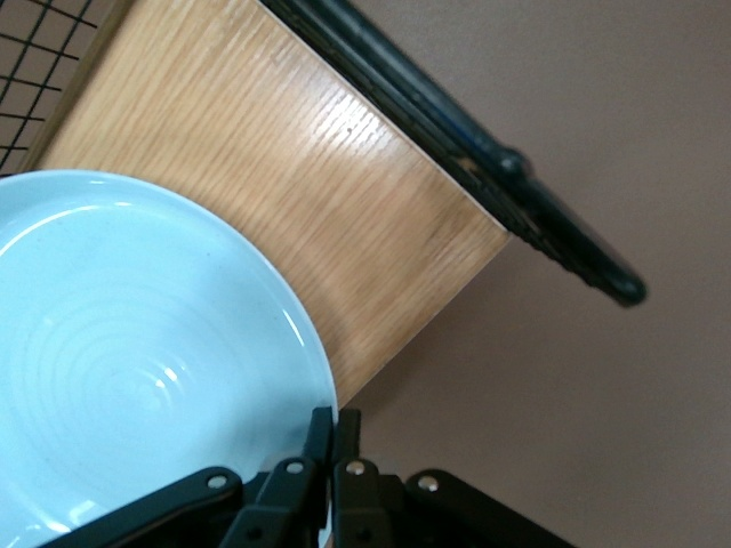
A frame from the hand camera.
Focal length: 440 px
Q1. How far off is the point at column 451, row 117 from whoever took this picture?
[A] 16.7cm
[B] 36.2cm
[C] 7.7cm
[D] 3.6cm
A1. C

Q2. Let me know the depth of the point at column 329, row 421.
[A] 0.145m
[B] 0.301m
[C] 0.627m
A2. A

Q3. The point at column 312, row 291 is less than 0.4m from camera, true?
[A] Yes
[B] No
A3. A

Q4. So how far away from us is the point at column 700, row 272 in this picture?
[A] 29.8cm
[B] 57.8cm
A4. A

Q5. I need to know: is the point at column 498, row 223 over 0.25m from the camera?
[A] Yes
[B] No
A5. B

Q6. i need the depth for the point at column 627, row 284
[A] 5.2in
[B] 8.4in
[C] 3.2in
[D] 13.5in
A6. C

